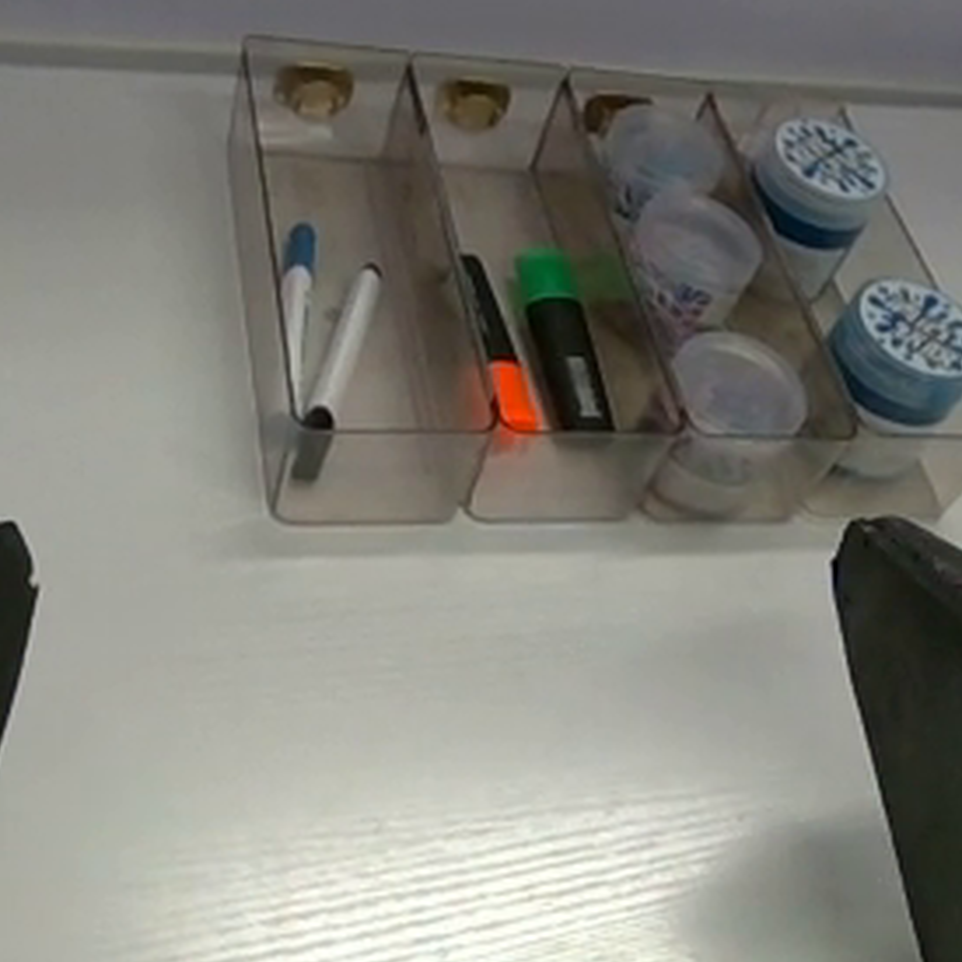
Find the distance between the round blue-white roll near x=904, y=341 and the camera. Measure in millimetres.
Its depth is about 587 millimetres.
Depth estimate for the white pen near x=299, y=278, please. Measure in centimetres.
Estimated at 61.3 centimetres.
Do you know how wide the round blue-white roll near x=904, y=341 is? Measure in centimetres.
Best guess: 5.9 centimetres.
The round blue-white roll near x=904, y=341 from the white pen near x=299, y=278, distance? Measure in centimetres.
~26.6 centimetres
